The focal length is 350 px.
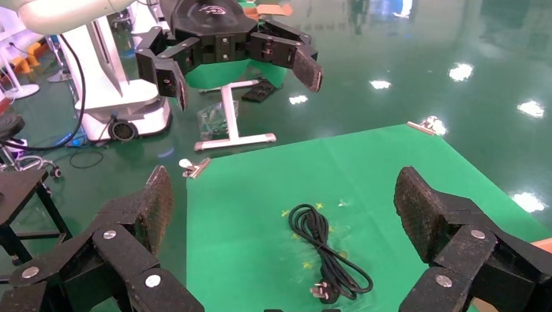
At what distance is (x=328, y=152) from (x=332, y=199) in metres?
0.164

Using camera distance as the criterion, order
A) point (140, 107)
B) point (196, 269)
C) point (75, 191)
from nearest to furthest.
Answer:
point (196, 269), point (75, 191), point (140, 107)

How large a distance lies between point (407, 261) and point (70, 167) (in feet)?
7.098

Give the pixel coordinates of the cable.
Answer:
(329, 255)

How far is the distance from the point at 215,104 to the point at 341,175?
211.4 centimetres

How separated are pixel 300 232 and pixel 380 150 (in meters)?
0.325

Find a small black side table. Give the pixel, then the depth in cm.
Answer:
(0, 212), 105.8 cm

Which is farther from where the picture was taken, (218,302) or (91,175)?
(91,175)

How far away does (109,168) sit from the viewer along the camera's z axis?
210.1cm

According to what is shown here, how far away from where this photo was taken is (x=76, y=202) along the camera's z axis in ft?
6.026

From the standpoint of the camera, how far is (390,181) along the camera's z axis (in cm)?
71.9

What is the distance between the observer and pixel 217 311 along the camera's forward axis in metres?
0.492

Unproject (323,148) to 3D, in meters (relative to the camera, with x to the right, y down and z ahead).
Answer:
(0.112, -0.017, 0.826)

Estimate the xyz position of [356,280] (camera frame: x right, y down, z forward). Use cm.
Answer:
(12.1, 18.9, 52.6)

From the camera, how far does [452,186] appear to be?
2.300 feet

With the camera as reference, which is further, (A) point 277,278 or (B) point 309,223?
(B) point 309,223

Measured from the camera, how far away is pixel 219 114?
255.5 cm

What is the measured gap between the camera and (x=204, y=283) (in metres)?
0.532

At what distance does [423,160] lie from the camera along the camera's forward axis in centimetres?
77.4
